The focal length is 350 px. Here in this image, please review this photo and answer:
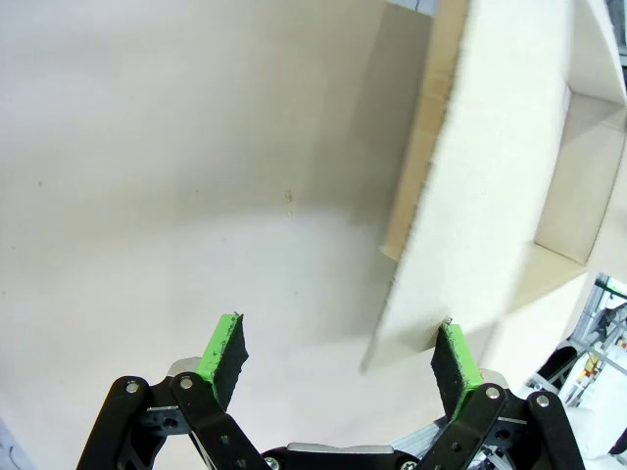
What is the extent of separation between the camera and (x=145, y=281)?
0.24m

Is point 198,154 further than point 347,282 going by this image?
No

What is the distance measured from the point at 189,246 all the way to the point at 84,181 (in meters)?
0.09

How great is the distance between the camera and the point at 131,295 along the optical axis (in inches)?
9.52

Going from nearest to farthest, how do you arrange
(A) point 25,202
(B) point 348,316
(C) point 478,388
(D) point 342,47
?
(C) point 478,388, (A) point 25,202, (D) point 342,47, (B) point 348,316

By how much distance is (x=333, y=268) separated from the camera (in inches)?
12.94

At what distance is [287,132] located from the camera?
0.868 ft

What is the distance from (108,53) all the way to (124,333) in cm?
20.9

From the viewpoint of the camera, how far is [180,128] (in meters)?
0.22

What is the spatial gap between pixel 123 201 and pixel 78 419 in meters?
0.21

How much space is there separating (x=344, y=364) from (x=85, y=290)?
10.77 inches

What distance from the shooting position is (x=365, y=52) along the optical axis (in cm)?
27.2

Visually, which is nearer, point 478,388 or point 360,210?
point 478,388

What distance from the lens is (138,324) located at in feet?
0.82

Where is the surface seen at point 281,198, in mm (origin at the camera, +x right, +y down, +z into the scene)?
(-31, -44, 280)

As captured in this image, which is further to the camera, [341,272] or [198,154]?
[341,272]

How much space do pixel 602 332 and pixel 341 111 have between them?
2596mm

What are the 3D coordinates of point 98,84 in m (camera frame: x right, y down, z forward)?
(-0.148, -0.112, 0.184)

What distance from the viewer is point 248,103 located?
24.2 cm

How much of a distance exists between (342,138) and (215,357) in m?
0.23

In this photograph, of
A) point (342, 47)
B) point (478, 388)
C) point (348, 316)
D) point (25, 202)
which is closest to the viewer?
point (478, 388)

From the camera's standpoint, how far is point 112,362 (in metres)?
0.25

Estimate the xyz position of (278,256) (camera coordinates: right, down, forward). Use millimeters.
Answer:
(-35, 3, 296)
